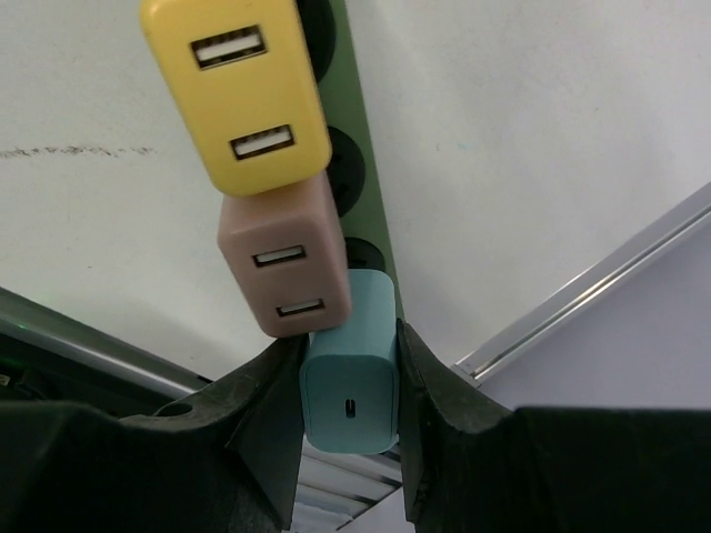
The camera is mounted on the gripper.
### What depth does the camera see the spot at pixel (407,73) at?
6.5 in.

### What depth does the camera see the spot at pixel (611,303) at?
12.6 in.

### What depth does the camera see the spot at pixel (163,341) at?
8.4 in.

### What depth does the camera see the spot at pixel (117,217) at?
6.6 in.

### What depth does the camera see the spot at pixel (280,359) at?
3.9 in.

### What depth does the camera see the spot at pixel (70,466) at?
1.2 in.

